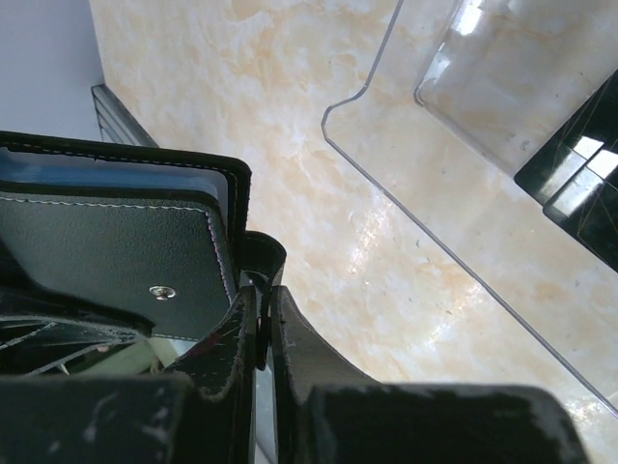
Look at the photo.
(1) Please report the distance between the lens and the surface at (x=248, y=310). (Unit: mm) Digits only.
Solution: 113
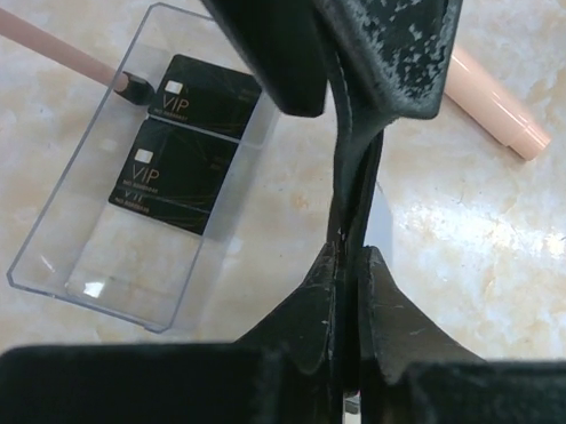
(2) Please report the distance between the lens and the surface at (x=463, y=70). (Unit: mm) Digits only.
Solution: 349
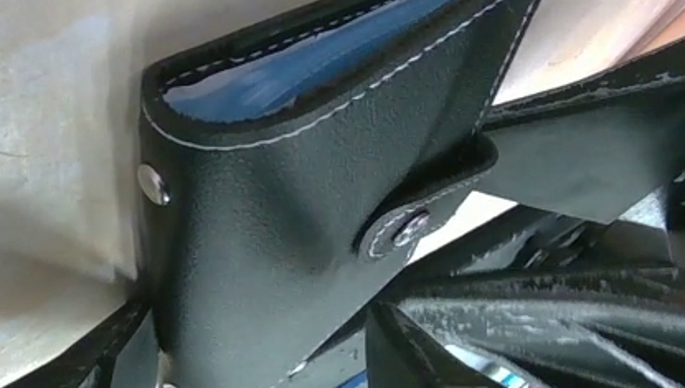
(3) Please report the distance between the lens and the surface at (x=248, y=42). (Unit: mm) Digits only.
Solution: 103
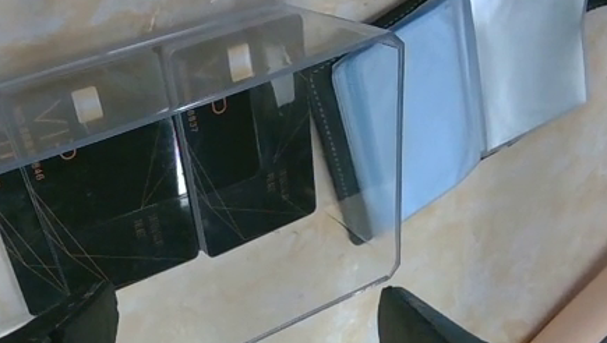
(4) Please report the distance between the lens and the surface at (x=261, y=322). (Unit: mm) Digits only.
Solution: 294
